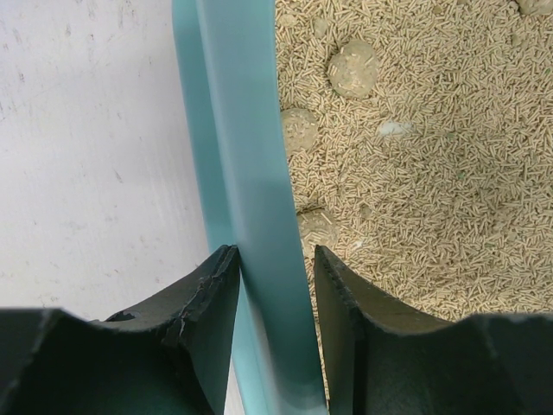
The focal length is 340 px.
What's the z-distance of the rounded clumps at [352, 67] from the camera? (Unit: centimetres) 20.5 centimetres
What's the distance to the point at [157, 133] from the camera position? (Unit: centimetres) 24.6 centimetres
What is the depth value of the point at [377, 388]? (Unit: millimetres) 61 millimetres
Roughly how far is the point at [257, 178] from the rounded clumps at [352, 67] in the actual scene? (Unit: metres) 0.143 metres
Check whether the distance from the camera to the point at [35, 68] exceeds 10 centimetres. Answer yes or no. yes
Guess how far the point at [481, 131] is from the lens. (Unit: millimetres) 233 millimetres
